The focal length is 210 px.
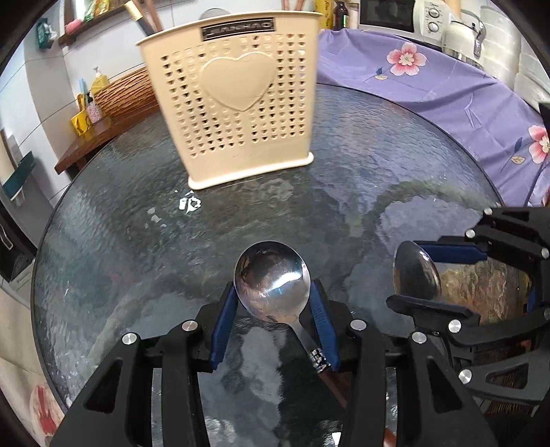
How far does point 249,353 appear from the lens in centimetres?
10.9

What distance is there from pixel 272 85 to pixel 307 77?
31mm

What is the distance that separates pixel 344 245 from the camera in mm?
151

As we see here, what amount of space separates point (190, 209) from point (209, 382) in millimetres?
147

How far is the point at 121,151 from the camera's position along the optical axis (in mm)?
312

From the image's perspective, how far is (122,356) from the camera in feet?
0.17

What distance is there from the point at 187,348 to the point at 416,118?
51.2 centimetres

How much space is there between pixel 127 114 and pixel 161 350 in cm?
78.8

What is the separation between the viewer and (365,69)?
580 mm

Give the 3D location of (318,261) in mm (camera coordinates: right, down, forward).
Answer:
(30, 21, 145)

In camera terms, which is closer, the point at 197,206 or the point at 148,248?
the point at 148,248

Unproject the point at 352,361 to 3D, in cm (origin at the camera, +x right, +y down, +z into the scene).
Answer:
(2.9, 4.9, 6.4)

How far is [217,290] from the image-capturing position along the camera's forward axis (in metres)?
0.14

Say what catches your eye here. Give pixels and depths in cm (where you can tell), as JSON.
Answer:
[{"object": "round-bowled steel spoon", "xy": [271, 281], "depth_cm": 11.4}, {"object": "textured glass table", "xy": [343, 192]}]

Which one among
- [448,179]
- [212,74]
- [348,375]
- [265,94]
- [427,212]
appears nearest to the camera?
[348,375]

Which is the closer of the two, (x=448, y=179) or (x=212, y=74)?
(x=212, y=74)

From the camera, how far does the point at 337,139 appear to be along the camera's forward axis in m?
0.25

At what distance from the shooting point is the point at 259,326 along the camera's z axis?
11.9 centimetres
